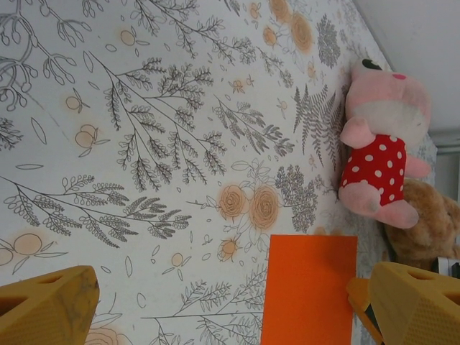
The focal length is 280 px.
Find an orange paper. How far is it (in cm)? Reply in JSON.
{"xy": [307, 312], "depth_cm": 30.9}
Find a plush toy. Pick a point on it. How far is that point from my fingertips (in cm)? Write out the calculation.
Where the fingertips would meet: pixel (232, 277), depth ≈ 9.3 cm
Plush toy: pixel (389, 103), depth ≈ 31.9 cm
Forward = object depth - fingertip depth = 31.9 - 9.3 = 22.6 cm
Right of the fingertips ≈ 18.3 cm
Down from the fingertips ≈ -11.3 cm
Total distance = √(forward² + right² + down²) = √(22.6² + 18.3² + (-11.3)²) = 31.2 cm
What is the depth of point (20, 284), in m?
0.077
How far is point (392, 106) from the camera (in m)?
0.319
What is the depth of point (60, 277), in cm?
8.2
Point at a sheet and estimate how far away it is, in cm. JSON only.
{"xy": [169, 127], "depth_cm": 19.5}
